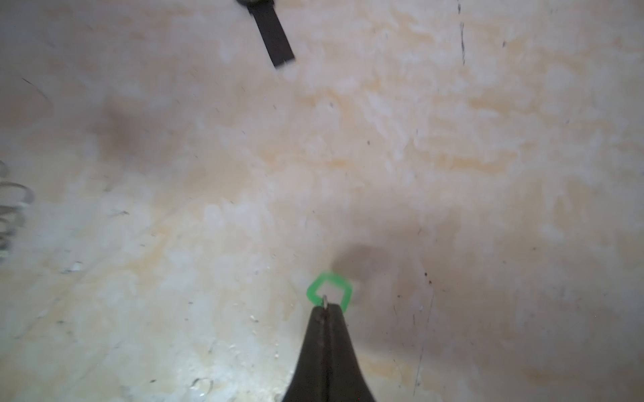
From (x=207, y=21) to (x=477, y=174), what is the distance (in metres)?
0.279

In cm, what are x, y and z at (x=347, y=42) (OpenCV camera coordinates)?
(2.2, -13.5, 20.9)

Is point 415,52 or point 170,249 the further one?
point 415,52

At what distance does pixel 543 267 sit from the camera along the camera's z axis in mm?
156

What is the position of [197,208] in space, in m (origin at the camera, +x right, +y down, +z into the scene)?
(-0.099, 0.008, 0.175)

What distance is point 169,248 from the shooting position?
168mm

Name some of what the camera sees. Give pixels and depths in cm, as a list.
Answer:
- key tag (331, 278): 15.9 cm

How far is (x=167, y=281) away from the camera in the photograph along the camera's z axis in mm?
163

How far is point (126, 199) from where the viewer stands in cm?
18.0

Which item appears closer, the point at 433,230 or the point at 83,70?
the point at 433,230

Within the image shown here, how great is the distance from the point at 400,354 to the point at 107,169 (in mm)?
261

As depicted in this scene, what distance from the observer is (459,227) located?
16.5cm

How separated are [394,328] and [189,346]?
139mm

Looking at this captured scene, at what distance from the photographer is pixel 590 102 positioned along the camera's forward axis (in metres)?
0.184

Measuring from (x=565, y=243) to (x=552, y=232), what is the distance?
1.0 cm

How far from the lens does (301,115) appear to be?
0.192 meters

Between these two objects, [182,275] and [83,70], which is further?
[83,70]

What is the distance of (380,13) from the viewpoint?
0.215 meters
